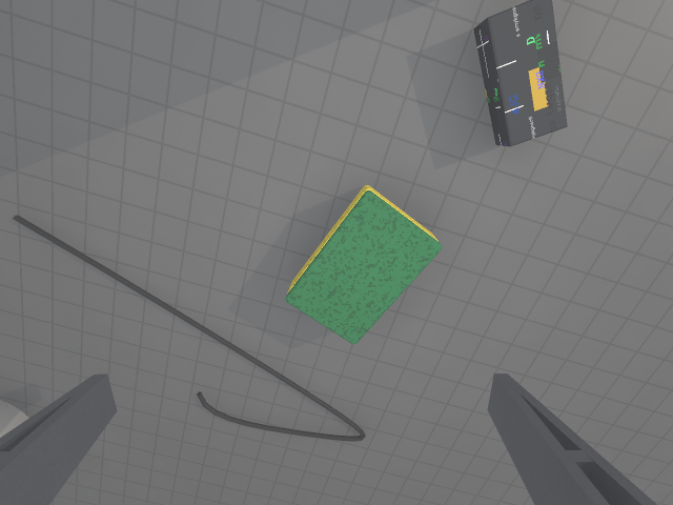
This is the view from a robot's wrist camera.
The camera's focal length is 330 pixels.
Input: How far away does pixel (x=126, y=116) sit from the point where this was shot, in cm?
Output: 21.1 cm
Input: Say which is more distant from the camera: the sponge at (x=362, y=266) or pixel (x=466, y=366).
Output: pixel (x=466, y=366)
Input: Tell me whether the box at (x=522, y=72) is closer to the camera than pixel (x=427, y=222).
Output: yes
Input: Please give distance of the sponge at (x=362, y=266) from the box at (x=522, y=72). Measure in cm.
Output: 13.7 cm
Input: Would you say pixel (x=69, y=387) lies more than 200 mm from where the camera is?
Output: yes
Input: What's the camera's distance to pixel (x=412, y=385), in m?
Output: 0.275 m
